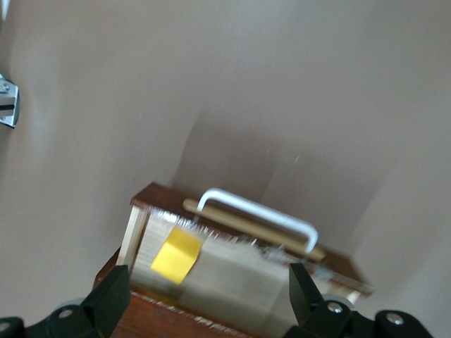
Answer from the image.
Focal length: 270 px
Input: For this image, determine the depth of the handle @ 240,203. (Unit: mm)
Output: The camera is 376 mm from the handle @ 240,203.
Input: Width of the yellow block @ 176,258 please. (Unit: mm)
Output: Around 50 mm, I'd say.
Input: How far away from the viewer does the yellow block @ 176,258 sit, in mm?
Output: Its depth is about 377 mm.
